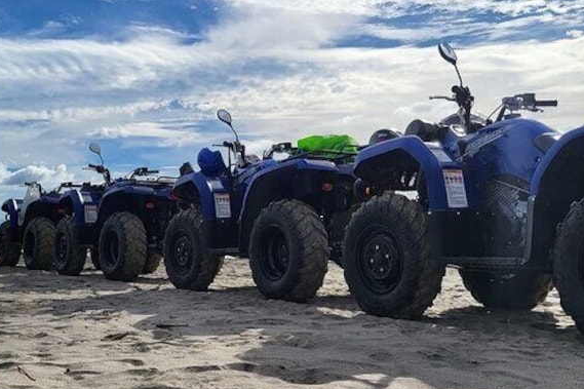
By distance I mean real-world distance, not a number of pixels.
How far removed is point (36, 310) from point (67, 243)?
6.13 m

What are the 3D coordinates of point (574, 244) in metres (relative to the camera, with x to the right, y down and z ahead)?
(1.82, 0.32, 4.31)

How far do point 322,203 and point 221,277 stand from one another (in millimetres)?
3700

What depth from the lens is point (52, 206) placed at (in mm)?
15247

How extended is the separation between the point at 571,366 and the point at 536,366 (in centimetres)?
19

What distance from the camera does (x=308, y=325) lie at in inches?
216

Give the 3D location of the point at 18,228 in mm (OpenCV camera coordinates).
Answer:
(-6337, 784, 16473)

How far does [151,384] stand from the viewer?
3.42m

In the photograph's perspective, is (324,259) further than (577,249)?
Yes

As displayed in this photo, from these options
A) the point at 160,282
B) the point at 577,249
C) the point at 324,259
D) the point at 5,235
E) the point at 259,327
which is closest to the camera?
the point at 577,249

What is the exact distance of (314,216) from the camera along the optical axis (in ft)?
24.4

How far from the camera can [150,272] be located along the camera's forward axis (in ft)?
43.9

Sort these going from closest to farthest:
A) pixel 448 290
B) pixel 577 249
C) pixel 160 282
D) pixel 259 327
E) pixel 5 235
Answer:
pixel 577 249 < pixel 259 327 < pixel 448 290 < pixel 160 282 < pixel 5 235

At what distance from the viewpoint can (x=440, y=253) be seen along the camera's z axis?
5680 mm

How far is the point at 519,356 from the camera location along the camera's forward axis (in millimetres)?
4128

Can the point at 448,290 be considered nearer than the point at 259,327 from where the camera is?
No

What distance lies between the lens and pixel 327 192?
835cm

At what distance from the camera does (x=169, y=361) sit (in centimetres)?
398

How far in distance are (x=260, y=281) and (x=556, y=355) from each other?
412 cm

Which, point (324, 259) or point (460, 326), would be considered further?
point (324, 259)

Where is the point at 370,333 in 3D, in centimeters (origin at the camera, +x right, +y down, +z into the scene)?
(57, 101, 499)

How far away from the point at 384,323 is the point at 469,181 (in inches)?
59.1

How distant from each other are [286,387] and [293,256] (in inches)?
153
